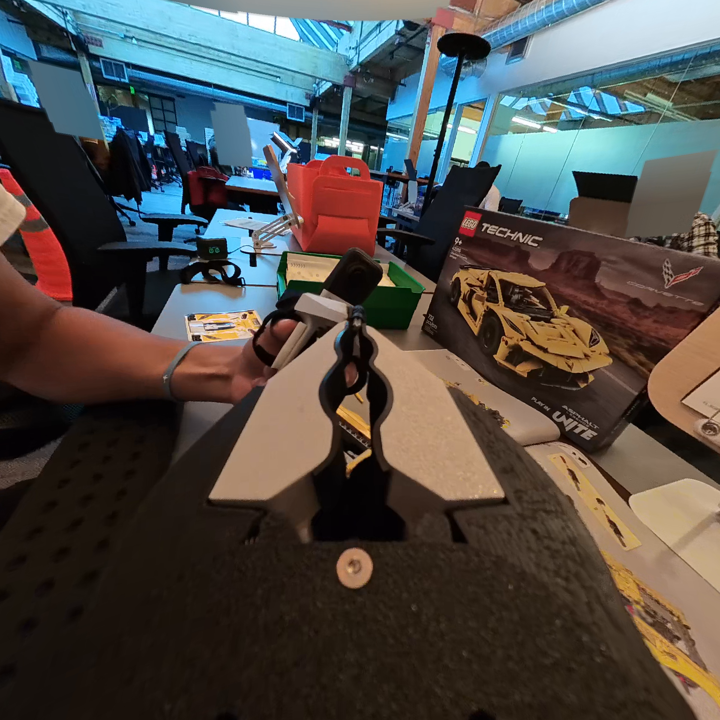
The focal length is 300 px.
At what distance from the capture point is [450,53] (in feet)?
7.768

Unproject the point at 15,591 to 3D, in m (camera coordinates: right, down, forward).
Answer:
(-0.221, 0.149, 0.194)

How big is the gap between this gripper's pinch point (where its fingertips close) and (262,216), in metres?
1.799

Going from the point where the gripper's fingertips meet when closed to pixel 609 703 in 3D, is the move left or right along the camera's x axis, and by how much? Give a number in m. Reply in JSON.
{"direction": "right", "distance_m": 0.032}

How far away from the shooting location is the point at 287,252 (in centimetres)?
71.2

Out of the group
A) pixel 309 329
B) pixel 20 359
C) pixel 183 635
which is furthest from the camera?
pixel 20 359

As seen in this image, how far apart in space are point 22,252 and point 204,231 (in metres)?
1.669

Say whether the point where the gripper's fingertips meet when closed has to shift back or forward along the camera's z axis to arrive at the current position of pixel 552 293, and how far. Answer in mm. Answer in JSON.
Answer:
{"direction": "forward", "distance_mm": 289}

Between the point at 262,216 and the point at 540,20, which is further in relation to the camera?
the point at 540,20

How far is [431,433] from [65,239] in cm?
117.5

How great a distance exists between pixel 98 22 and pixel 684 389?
7.950 meters

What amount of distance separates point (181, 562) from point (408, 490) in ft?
0.148

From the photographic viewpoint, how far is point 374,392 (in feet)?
0.348

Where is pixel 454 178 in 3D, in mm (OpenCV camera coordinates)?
(457, -879, 1465)

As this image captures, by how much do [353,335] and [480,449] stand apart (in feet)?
0.243

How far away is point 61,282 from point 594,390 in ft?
8.723

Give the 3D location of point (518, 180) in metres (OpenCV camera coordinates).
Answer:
(2.411, -2.730, 4.596)

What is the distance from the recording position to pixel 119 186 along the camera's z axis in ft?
10.903

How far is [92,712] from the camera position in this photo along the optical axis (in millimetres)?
37

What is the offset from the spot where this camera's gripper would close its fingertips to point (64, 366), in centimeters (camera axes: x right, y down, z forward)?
(-31.5, 2.3, 17.1)

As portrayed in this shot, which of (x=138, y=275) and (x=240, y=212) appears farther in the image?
(x=240, y=212)

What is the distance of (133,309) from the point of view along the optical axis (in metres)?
0.919

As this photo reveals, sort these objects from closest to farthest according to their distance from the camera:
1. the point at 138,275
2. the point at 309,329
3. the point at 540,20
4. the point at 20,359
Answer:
1. the point at 309,329
2. the point at 20,359
3. the point at 138,275
4. the point at 540,20

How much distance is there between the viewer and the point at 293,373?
0.332 feet

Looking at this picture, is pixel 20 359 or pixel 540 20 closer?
pixel 20 359

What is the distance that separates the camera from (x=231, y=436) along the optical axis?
78 millimetres

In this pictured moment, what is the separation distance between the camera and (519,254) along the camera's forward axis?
48.0 cm
